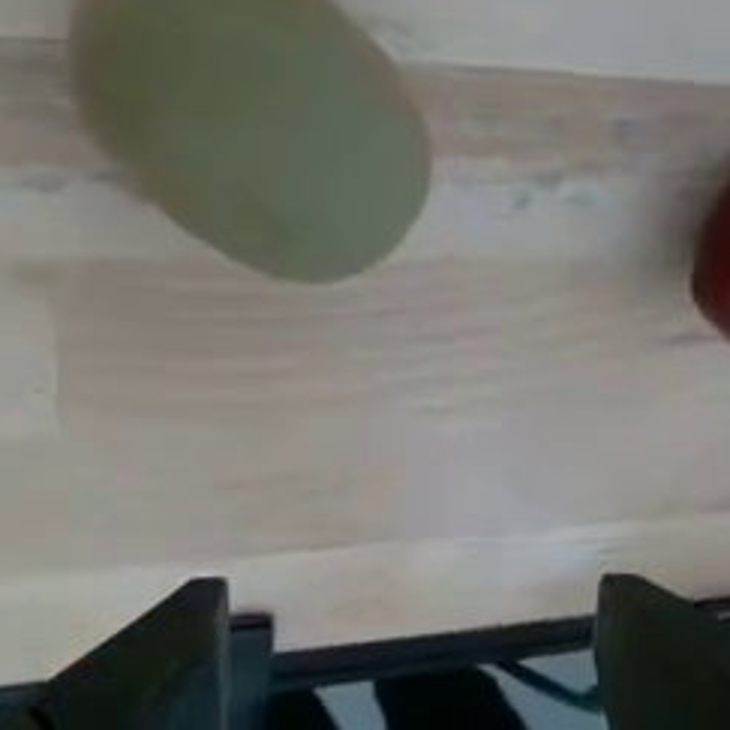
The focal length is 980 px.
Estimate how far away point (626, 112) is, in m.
0.229
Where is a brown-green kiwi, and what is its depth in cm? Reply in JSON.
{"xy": [244, 103], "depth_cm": 15.8}
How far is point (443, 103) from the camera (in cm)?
21.6
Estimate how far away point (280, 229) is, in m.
0.173
